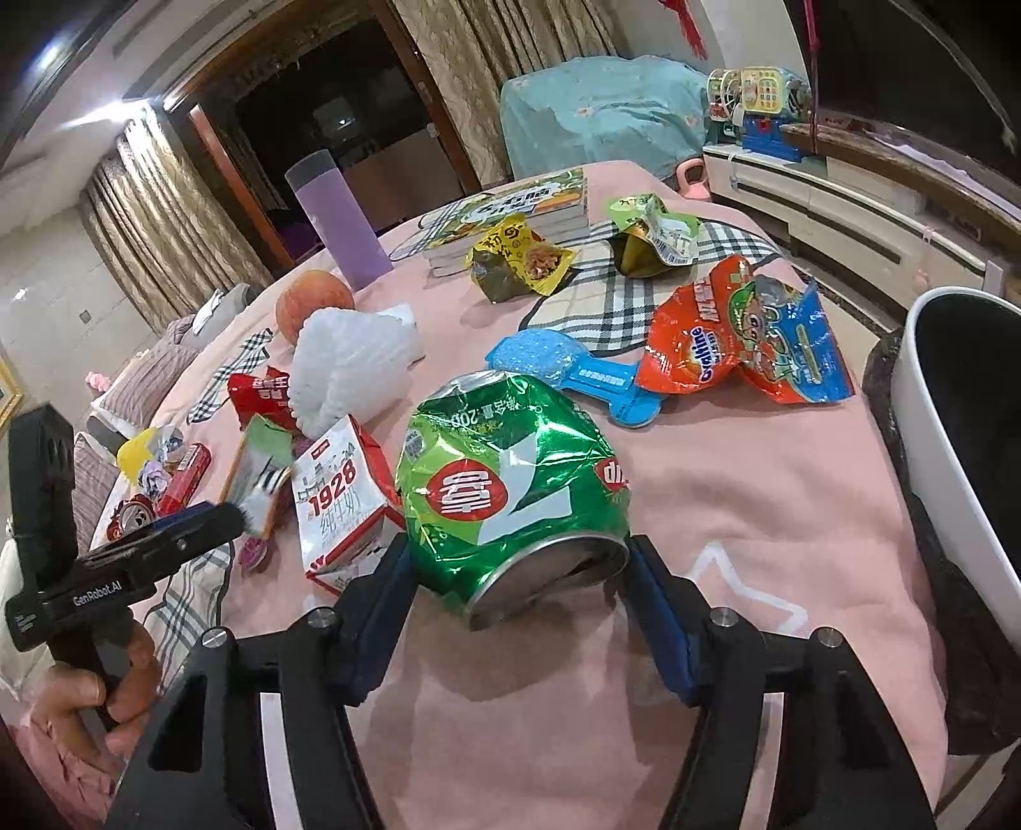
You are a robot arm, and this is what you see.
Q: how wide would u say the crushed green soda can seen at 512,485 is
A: Maybe 6.4 centimeters.
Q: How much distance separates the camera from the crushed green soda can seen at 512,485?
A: I'd say 10.8 centimeters.
